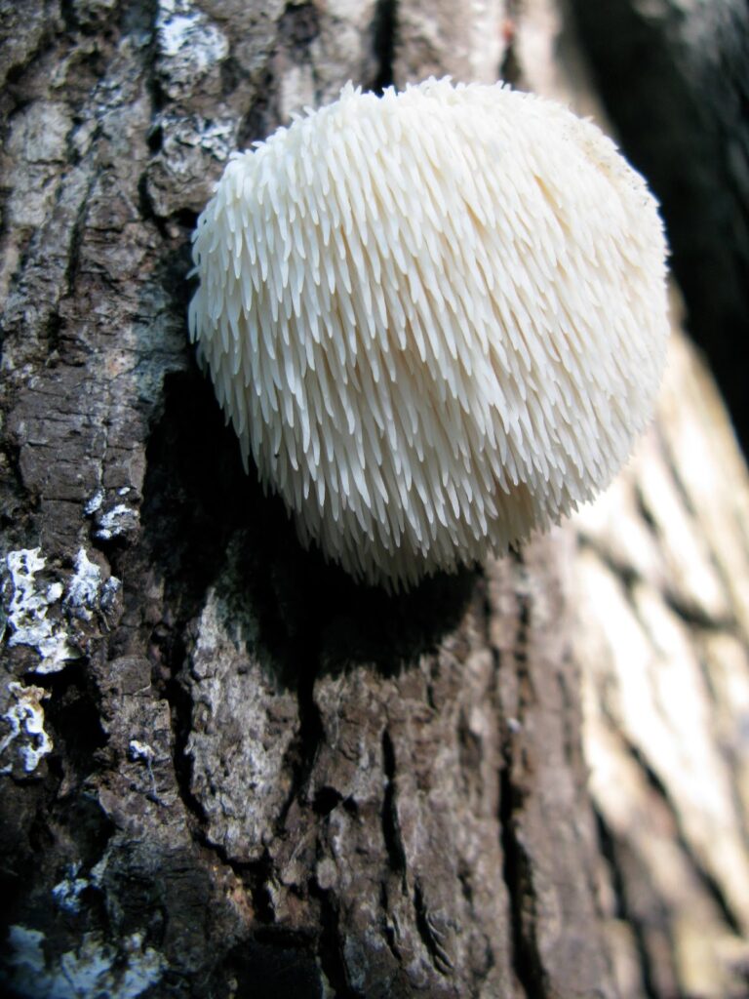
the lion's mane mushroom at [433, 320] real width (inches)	4.2
